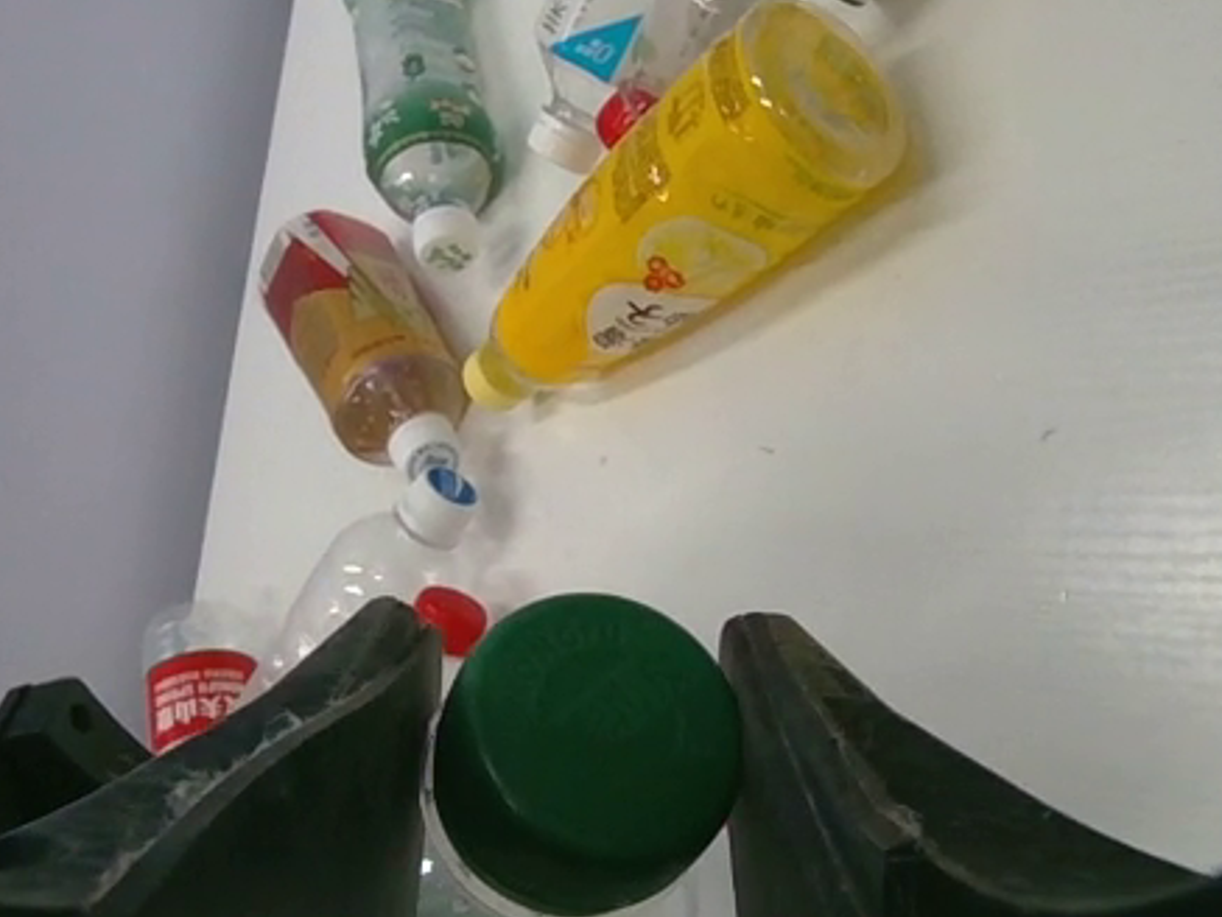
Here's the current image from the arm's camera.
**Question:** The yellow bottle — depth (mm)? No need to be exact. Tell me briefly.
**Answer:** Roughly 364 millimetres from the viewpoint.

**Question:** Determine whether the yellow bottle is narrower than 40 millimetres. Return a boolean.
**Answer:** false

